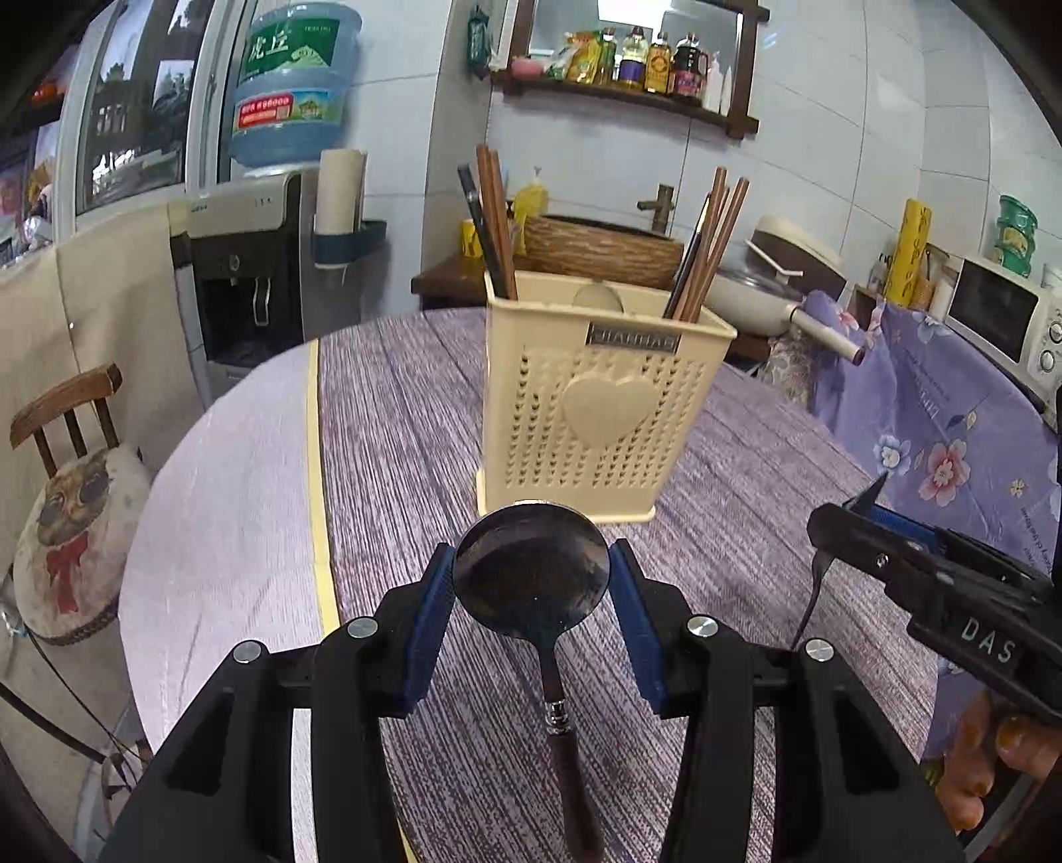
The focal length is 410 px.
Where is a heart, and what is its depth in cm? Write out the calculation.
Position in the image: (603, 409)
Edges: (570, 425), (643, 378)
Size in pixels = sqrt((643 - 570)**2 + (425 - 378)**2) = 87 px
Real size ~ 4.9 cm
Depth = focal length * real size / size in pixels = 410 * 4.9 / 87 = 23.1 cm
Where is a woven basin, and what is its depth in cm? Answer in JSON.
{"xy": [562, 243], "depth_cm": 75.8}
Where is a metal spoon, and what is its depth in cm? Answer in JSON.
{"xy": [529, 564], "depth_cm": 10.9}
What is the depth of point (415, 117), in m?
0.634
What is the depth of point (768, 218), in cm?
83.8
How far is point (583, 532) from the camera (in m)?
0.112
